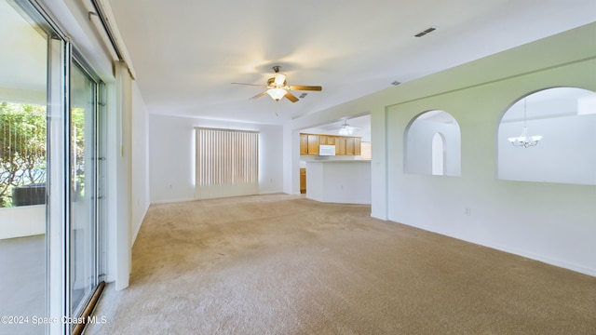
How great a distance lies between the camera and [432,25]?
2.50 metres

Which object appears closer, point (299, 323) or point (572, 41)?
point (299, 323)

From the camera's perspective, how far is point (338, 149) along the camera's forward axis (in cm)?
931

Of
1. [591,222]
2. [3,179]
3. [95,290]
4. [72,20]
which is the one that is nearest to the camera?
[3,179]

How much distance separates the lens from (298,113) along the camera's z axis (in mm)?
6902

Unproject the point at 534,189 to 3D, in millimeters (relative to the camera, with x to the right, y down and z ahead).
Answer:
(2828, 262, 2742)

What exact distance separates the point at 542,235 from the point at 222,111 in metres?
6.33

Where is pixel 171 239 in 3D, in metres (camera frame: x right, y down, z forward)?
(-1.85, 1.06, 3.35)

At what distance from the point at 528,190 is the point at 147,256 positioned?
4.68 metres

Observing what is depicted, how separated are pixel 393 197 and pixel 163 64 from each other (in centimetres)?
434

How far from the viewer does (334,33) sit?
253cm

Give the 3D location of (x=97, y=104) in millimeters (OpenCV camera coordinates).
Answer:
(-1855, -581, 2115)

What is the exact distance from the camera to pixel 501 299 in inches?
74.8

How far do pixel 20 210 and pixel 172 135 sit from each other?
18.7 ft

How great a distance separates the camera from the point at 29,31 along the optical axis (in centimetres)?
123

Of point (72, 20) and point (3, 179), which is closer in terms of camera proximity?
point (3, 179)

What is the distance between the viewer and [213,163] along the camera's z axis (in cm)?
690

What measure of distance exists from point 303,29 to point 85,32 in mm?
1822

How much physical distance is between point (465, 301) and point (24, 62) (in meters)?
3.33

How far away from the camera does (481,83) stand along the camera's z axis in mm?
3082

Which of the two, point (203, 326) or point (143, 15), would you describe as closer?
point (203, 326)

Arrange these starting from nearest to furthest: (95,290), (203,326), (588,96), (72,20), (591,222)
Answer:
(72,20), (203,326), (95,290), (591,222), (588,96)

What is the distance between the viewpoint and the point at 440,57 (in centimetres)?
335
